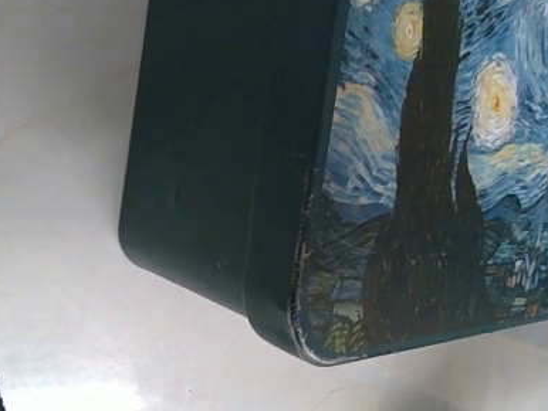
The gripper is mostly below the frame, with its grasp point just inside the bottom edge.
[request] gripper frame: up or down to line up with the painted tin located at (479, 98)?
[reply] It's up in the gripper's frame.
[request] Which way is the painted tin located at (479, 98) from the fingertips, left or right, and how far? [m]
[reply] Just about 0.049 m to the right.
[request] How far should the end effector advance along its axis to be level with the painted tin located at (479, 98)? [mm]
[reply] I'd say 61 mm.
